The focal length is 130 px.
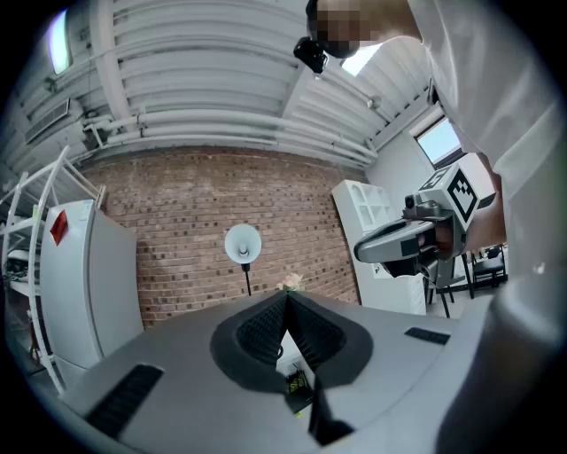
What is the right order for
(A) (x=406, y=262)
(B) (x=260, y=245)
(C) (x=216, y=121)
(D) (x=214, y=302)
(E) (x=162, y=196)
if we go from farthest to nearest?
1. (C) (x=216, y=121)
2. (E) (x=162, y=196)
3. (D) (x=214, y=302)
4. (B) (x=260, y=245)
5. (A) (x=406, y=262)

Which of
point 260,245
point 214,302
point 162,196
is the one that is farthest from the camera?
point 162,196

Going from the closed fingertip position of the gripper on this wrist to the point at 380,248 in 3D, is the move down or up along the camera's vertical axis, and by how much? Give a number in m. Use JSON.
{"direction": "up", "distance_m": 0.026}

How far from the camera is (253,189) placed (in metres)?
1.364

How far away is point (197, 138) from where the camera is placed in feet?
3.759

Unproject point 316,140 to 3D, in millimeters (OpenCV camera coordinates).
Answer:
(441, -1170, 1656)

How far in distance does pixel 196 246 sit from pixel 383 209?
7.568ft

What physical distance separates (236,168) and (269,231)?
0.808 metres

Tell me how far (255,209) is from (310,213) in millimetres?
634

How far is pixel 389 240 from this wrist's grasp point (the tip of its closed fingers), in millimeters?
116

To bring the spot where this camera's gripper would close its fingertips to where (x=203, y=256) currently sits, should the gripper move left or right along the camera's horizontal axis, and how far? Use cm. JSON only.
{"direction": "left", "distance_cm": 67.2}

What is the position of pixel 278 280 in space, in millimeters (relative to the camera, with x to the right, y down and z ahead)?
(-56, 500, 1141)

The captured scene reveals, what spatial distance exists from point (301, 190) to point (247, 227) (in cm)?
123.6

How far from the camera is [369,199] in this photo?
1.647m

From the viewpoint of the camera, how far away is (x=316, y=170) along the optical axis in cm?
186.4

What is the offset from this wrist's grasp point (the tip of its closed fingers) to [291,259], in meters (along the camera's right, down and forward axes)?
(0.050, 0.278, 1.141)

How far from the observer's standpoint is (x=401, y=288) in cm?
90.4

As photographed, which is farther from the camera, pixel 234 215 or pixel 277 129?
pixel 277 129

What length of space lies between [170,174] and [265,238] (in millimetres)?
1179

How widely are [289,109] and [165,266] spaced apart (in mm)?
2096

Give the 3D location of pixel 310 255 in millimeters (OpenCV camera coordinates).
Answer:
(264, 321, 1343)

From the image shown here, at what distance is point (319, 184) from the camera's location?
5.804 feet

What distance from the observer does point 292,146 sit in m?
1.647

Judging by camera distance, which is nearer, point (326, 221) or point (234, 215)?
point (234, 215)

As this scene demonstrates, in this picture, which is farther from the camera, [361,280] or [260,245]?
[361,280]

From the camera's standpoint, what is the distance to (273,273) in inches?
45.04

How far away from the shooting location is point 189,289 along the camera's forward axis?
2.791 ft
